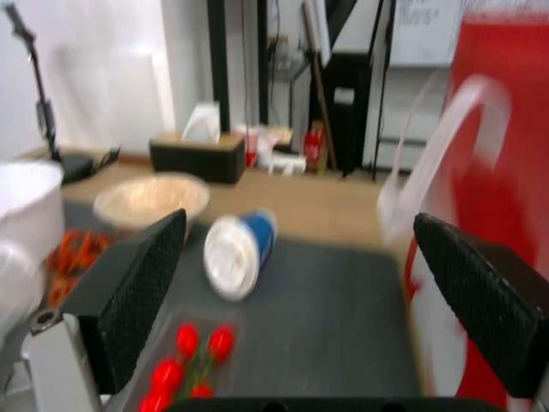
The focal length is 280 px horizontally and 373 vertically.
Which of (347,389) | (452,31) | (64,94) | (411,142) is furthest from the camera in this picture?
(411,142)

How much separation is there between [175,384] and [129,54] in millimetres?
677

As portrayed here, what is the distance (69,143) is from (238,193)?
25.56 inches

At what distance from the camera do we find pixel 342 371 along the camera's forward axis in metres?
0.339

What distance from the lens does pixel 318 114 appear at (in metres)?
2.819

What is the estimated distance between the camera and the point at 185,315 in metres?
0.381

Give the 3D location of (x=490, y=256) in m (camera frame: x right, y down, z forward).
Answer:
(0.067, 0.011, 0.085)

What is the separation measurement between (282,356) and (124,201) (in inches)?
15.17

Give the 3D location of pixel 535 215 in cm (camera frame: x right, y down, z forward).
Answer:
(14.0, 0.3, 14.8)

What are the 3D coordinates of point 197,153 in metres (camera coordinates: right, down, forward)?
(-0.195, -0.102, 0.689)

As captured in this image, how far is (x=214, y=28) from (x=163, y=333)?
2.200 ft

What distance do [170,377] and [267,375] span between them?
0.111 meters

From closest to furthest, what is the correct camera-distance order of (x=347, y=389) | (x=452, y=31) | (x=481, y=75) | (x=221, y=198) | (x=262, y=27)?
(x=481, y=75), (x=347, y=389), (x=221, y=198), (x=262, y=27), (x=452, y=31)

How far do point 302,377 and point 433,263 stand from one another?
0.874ft

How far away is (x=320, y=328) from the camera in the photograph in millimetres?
387

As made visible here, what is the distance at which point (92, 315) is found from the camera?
0.067 metres

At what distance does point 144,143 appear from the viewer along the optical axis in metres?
0.801

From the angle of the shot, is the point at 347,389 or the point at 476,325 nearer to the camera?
the point at 476,325

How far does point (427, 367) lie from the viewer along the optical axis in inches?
11.42

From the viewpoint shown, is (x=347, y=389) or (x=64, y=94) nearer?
(x=347, y=389)

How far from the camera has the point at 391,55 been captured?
7.257 ft

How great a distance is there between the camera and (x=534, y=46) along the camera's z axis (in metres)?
0.144
